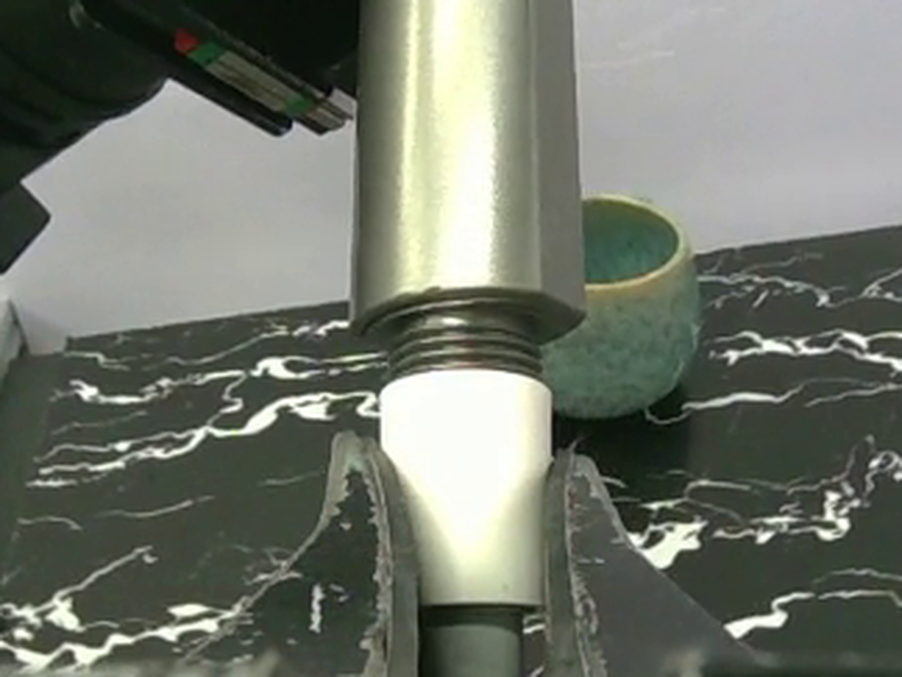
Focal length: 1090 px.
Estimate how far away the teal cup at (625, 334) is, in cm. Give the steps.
True size ≈ 11.2 cm
Opposite edges: (604, 420), (656, 209)
Size in pixels = √((656 − 604)² + (420 − 209)²) = 217 px
Depth = focal length × true size ÷ size in pixels = 1090 × 11.2 ÷ 217 = 56.3 cm
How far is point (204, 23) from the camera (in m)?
0.186
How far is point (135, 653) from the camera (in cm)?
44.6
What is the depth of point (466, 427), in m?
0.131
